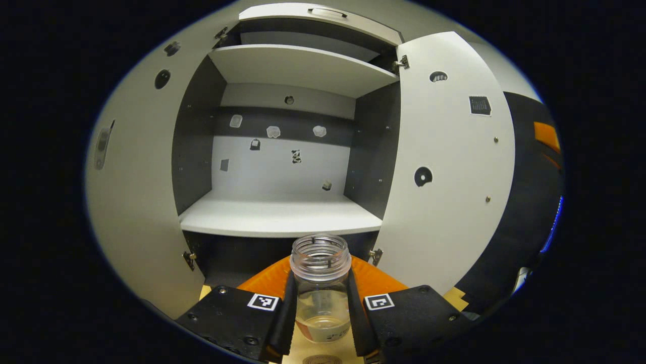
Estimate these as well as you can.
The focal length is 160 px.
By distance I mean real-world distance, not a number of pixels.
The Euclidean distance from pixel (x=239, y=159) to pixel (x=205, y=256) measures 0.355 m.
The Euclidean distance from pixel (x=383, y=122) to the bottle at (x=321, y=283) measures 0.432 m.
The Euclidean distance from pixel (x=210, y=192) to the open cabinet at (x=282, y=217) measures 0.292 m.
The Euclidean distance from pixel (x=429, y=138) to pixel (x=455, y=210) measures 0.151 m.
The depth of the open cabinet at (x=282, y=217) exceeds that of the bottle at (x=321, y=283) by 0.253 m.
The depth at pixel (x=455, y=210) is 0.180 m.
Pixel (x=205, y=256) has a depth from the camera of 0.304 m.
